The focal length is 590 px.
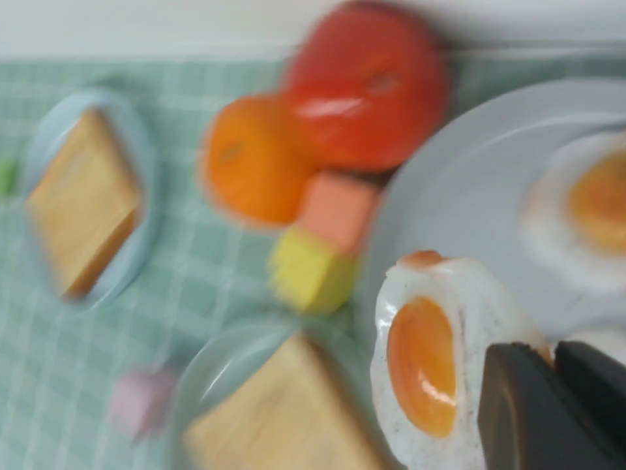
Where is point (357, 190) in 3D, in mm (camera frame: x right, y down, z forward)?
(23, -23, 305)

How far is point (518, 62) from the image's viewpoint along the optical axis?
28.8 cm

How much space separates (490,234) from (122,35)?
32.5cm

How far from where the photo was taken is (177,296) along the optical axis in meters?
0.444

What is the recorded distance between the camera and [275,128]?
12.51 inches

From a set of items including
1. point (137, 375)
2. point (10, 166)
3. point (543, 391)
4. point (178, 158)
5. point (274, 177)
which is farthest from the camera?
point (10, 166)

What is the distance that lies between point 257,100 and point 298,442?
0.191 metres

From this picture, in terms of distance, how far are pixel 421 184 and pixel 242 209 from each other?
0.099m

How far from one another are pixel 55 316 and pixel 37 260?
0.187 feet

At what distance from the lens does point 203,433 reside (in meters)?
0.379

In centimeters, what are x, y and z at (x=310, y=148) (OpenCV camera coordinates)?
(-0.1, -4.3, 29.3)

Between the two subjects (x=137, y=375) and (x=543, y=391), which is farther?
(x=137, y=375)

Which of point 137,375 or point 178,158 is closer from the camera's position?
point 137,375

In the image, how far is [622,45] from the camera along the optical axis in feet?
0.831

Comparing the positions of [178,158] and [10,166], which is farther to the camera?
[10,166]

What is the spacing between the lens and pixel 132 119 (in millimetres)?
480

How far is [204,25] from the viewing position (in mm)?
383

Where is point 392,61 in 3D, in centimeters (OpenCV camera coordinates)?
(3.5, -7.6, 26.1)

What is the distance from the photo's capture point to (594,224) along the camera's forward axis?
0.820ft

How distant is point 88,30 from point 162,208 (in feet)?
0.489

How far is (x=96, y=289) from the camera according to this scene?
0.505 m

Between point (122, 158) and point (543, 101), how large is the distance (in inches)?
13.16

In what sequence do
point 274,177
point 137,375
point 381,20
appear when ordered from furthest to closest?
point 137,375 → point 274,177 → point 381,20
